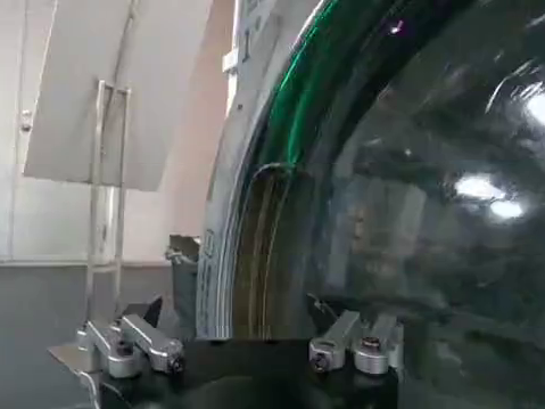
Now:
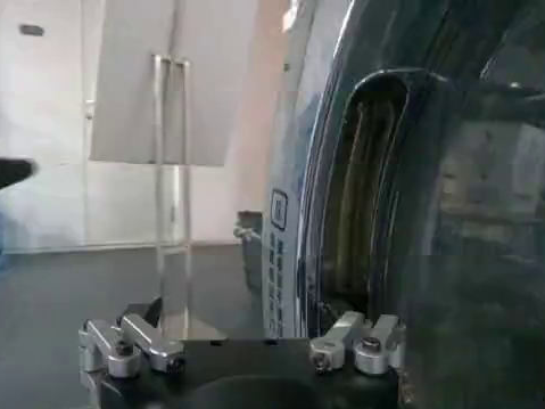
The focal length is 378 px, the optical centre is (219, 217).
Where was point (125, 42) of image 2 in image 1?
[70, 66]
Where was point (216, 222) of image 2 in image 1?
[147, 244]
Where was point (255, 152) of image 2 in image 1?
[191, 177]
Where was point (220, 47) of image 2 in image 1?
[162, 80]
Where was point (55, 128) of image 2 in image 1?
out of view
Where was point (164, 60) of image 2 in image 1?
[107, 87]
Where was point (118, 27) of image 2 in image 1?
[65, 52]
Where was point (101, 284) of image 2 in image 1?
[24, 301]
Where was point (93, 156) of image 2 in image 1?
[27, 172]
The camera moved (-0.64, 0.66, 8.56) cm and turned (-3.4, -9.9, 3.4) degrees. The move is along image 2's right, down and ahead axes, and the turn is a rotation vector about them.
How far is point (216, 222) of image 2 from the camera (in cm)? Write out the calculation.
Match in image 1: (147, 244)
Lens distortion: small
With the camera's turn undone = (147, 244) rotated by (3.4, 9.9, -3.4) degrees = (214, 223)
Disparity in x = 214 - 216 = -2 px, too small to triangulate
Estimated depth ≈ 313.3 cm
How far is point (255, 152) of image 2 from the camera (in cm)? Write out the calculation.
Match in image 1: (191, 177)
Lens distortion: small
With the camera's turn undone = (191, 177) rotated by (3.4, 9.9, -3.4) degrees = (253, 154)
Disparity in x = 253 - 255 = -2 px, too small to triangulate
Estimated depth ≈ 320.3 cm
